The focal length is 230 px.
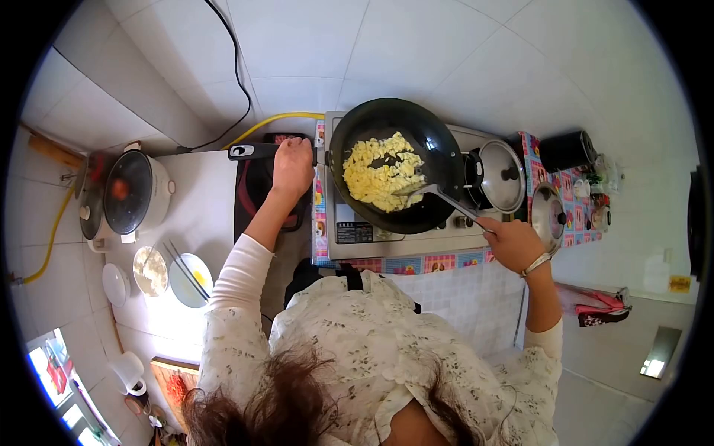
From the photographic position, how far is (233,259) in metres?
0.32

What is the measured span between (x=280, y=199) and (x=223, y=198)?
1.015 ft

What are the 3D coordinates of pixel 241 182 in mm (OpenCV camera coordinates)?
(-481, -171, 870)

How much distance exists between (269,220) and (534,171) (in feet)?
3.07

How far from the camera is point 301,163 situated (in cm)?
38.1

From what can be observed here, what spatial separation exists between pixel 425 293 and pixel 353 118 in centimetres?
132.0

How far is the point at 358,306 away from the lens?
0.971 ft

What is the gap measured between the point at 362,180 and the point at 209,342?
0.45 metres

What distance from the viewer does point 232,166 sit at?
0.56 m

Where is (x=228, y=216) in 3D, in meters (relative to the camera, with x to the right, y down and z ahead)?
(-0.353, -0.018, 0.570)

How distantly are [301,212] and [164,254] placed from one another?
1.775 feet

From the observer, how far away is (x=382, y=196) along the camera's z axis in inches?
21.54

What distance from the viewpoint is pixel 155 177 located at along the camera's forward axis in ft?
1.37

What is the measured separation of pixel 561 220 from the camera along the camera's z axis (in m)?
0.62

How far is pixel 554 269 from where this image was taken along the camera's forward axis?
4.260 ft

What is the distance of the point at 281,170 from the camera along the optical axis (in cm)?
37.7

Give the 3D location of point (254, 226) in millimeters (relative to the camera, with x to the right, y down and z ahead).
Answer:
(-166, 6, 354)

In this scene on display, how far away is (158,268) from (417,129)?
0.76 m
